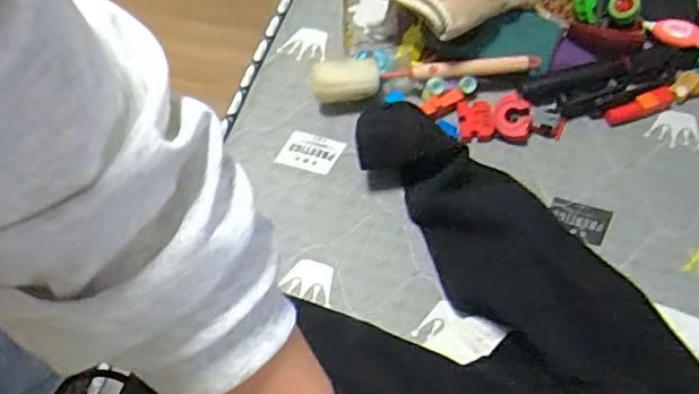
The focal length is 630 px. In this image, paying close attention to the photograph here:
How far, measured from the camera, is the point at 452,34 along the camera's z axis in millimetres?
702

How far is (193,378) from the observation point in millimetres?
292

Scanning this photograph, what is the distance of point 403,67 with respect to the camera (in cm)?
76.6

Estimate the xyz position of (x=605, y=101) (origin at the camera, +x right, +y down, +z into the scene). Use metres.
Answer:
(0.305, -0.114, 0.741)

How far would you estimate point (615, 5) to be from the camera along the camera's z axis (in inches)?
28.49

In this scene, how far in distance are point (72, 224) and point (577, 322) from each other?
0.491m

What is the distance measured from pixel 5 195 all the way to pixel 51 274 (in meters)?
0.045

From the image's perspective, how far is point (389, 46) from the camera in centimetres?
81.7

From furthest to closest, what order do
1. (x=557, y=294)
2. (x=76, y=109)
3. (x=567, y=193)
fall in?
(x=567, y=193) > (x=557, y=294) > (x=76, y=109)

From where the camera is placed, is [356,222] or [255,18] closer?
[356,222]

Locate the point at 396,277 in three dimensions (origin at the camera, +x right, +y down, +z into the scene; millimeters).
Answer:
(51, 87, 680)

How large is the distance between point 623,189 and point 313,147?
36.2 cm

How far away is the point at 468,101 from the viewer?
2.498 feet

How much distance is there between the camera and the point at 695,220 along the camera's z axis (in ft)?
2.206

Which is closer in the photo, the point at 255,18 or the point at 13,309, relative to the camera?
the point at 13,309

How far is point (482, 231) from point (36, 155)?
1.697 feet

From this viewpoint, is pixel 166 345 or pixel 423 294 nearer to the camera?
pixel 166 345

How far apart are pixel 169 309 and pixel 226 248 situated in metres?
0.034

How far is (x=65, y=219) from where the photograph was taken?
22.5 centimetres

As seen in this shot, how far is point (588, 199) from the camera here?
0.700 m

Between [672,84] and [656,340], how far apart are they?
342 millimetres

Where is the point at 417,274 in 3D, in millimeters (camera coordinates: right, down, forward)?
(74, 83, 676)

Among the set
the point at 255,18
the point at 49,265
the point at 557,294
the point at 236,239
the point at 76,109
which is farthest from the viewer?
the point at 255,18
